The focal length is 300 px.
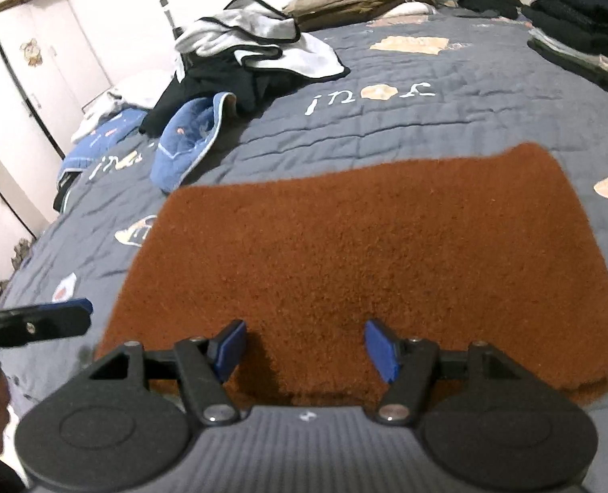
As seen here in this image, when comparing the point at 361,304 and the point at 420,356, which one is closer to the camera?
the point at 420,356

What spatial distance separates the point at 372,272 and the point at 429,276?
0.108 ft

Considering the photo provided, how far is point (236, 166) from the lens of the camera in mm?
362

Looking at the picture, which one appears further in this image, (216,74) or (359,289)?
(216,74)

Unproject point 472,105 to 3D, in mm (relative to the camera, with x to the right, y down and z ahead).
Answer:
(221, -188, 317)

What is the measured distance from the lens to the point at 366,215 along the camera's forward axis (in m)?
0.196

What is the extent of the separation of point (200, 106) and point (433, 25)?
892mm

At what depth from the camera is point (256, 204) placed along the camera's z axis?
0.235 m

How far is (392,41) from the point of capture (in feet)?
2.154

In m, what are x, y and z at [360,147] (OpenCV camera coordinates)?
(0.062, -0.111, 0.316)

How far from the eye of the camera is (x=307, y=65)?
503 mm

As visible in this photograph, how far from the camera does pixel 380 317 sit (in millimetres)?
151

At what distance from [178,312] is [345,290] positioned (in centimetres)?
11.3

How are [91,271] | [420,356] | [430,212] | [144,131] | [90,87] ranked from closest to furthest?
[420,356]
[430,212]
[91,271]
[144,131]
[90,87]

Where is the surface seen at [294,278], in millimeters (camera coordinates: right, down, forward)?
(-6, 19, 180)

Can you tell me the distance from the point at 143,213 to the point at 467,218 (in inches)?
14.88

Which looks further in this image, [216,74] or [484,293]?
[216,74]

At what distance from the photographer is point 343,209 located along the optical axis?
0.673 feet

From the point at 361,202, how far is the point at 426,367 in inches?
5.74

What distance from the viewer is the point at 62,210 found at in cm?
56.8

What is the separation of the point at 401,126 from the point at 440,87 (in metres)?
0.143

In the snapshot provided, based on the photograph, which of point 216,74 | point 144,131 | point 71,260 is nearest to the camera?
point 71,260

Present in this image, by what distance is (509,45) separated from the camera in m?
0.487
